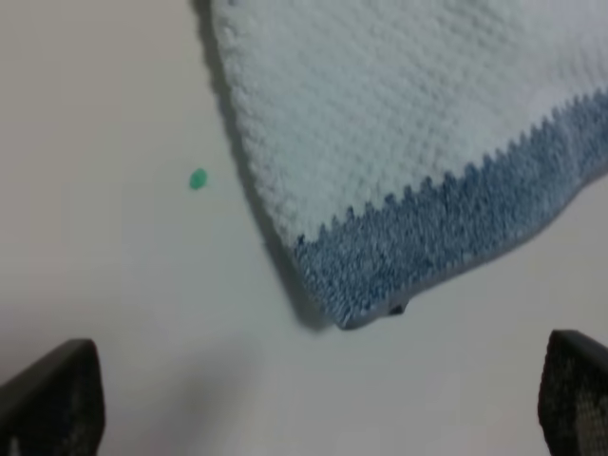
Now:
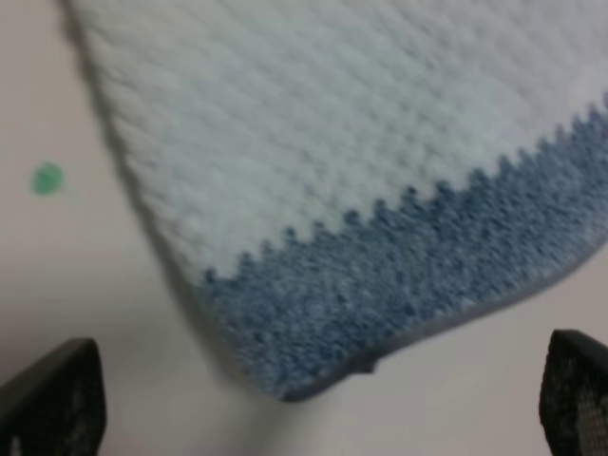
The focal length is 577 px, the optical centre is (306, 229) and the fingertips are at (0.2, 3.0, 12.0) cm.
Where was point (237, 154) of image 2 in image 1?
[317, 158]
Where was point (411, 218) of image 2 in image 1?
[428, 198]
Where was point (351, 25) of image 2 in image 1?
[384, 73]
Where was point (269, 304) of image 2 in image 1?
[336, 260]
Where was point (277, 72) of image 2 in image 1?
[340, 105]
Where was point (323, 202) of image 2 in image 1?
[371, 189]
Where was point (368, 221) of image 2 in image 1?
[400, 201]
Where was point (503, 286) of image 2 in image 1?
[491, 244]
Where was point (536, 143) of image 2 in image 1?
[507, 145]
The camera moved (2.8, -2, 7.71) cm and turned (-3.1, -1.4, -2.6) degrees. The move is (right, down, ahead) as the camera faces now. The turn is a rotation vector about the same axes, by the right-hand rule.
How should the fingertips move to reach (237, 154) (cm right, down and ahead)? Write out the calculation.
Match in image 1: (317, 158)
Lens distortion: small
With the camera's turn undone = (317, 158) rotated by (3.1, 1.4, 2.6) degrees = (335, 127)
Shift in x = 335 - 237 = 98 px
Pixels from centre = 335 - 306 = 29 px
Depth = (focal length × move right - pixels from centre × move ahead) / shift = (577 × 2.8 - 29 × 7.71) / 98 = (1615.6 - 223.59) / 98 = 1392.01 / 98 = 14.2 cm
Right of the camera = (x - centre x) × depth / focal length = (237 - 306) × 14.2 / 577 = -1.7 cm
Down from the camera = (y - centre y) × depth / focal length = (154 - 229) × 14.2 / 577 = -1.8 cm
From the fingertips = (right, down, depth) - fingertips = (-1.7, -1.8, 14.2) - (0.2, 3.0, 12.0) = (-1.9, -4.8, 2.2) cm
Would the fingertips close on that exact spot? no
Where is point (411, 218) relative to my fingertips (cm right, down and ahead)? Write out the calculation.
Match in image 1: (428, 198)
Lens distortion: small
With the camera's turn undone = (428, 198) rotated by (3.1, 1.4, 2.6) degrees = (445, 172)
Shift in y = 172 - 218 = -46 px
Pixels from centre = 172 - 229 = -57 px
Depth = (focal length × move down - pixels from centre × move ahead) / shift = (577 × (-2) - (-57) × 7.71) / (-46) = (-1154 - (-439.47)) / (-46) = -714.53 / (-46) = 15.5 cm
Right of the camera = (x - centre x) × depth / focal length = (411 - 306) × 15.5 / 577 = 2.8 cm
Down from the camera = (y - centre y) × depth / focal length = (218 - 229) × 15.5 / 577 = -0.3 cm
From the fingertips = (right, down, depth) - fingertips = (2.8, -0.3, 15.5) - (0.2, 3.0, 12.0) = (2.6, -3.3, 3.5) cm
Would the fingertips close on that exact spot? no
